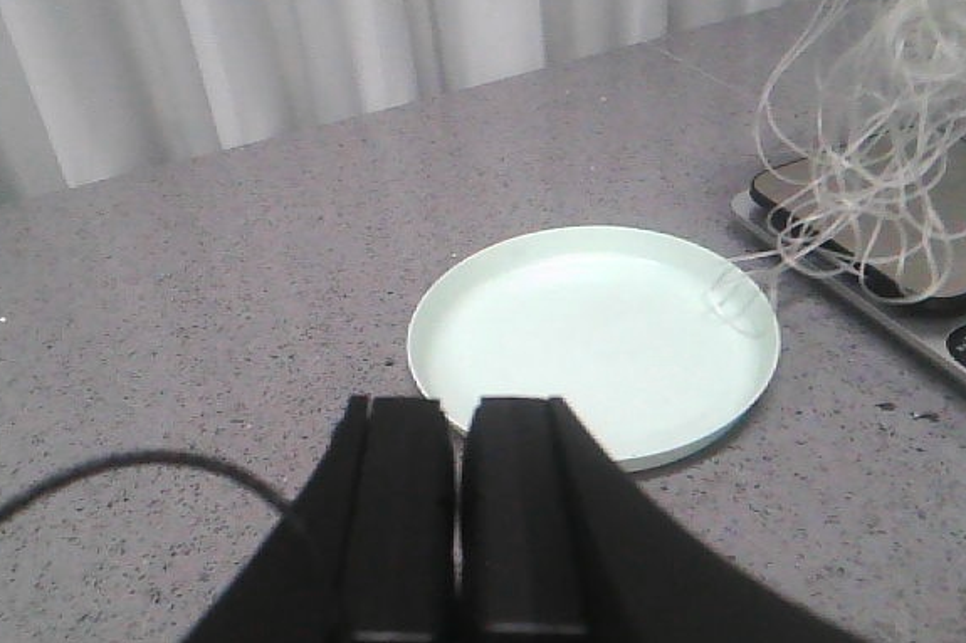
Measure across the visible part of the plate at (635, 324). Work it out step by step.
Physical span ≈ 18.3 cm
Edge pixels: (423, 298), (767, 381)
Apparent span = sqrt((767 - 423)^2 + (381 - 298)^2) = 354 px
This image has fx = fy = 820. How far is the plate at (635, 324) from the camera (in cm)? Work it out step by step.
Distance = focal length * physical span / apparent span = 820 * 18.3 / 354 = 42.4 cm
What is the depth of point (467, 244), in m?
0.532
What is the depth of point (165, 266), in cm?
55.6
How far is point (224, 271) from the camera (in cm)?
54.1
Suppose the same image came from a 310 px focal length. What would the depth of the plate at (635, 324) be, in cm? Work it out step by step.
Distance = focal length * physical span / apparent span = 310 * 18.3 / 354 = 16.0 cm
